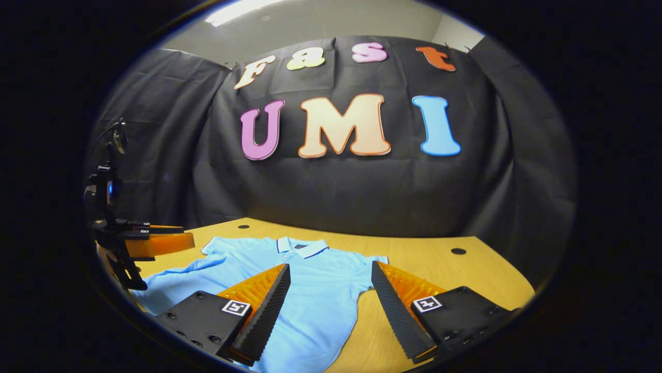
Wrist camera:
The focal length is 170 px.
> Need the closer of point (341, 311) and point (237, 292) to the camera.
Point (237, 292).
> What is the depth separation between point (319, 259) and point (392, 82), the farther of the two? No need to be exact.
127 millimeters.
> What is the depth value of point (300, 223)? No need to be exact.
711 millimeters.
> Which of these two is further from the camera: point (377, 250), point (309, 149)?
Point (309, 149).
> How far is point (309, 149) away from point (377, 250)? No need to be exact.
494 millimeters.
